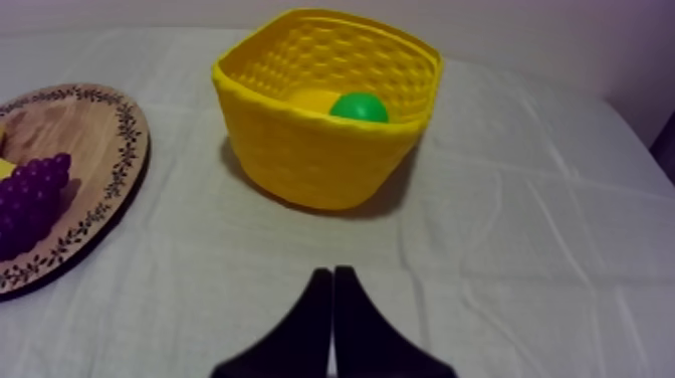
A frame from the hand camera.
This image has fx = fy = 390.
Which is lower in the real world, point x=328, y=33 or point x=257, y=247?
The one that's lower is point x=257, y=247.
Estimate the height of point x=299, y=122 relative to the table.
Point x=299, y=122 is 0.10m above the table.
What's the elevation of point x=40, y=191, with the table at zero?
Relative to the table, the height of point x=40, y=191 is 0.04m.
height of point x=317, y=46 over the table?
Relative to the table, the height of point x=317, y=46 is 0.06m.
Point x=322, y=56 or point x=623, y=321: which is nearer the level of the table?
The one that's lower is point x=623, y=321.
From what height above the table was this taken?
The camera is 0.26m above the table.
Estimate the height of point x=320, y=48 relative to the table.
Relative to the table, the height of point x=320, y=48 is 0.06m.
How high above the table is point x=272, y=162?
Relative to the table, the height of point x=272, y=162 is 0.05m.
